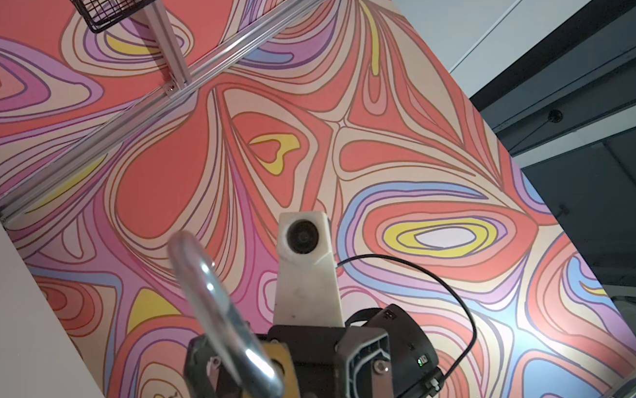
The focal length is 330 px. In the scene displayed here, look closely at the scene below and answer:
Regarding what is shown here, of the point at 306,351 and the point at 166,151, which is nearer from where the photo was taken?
the point at 306,351

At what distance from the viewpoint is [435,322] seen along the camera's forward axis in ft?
2.32

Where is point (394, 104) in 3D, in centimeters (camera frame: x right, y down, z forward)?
(15.9, -18.9, 77.3)

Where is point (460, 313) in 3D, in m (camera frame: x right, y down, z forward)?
(0.289, 0.225, 0.719)

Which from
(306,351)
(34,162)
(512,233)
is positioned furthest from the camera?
(512,233)

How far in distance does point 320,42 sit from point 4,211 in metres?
0.76

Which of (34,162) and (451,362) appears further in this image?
(451,362)

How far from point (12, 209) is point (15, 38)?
0.37 m

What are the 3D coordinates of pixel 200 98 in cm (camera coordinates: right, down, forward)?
(-26.3, -20.6, 70.9)

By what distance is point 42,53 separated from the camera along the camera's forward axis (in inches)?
17.22

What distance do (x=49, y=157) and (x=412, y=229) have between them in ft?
2.50

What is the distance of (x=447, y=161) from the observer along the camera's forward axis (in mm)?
766

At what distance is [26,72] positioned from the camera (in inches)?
17.23

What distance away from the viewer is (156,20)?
49.8 cm

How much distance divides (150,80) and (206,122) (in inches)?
5.24

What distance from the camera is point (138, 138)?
66.8cm

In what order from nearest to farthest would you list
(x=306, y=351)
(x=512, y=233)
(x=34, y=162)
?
(x=306, y=351) < (x=34, y=162) < (x=512, y=233)

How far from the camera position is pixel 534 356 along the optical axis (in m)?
0.74

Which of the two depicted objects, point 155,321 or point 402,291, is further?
point 402,291

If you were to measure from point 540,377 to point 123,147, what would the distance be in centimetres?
98.9

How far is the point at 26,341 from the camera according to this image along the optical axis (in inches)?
16.87

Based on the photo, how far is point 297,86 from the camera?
2.462ft

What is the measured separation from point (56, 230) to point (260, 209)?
1.440ft
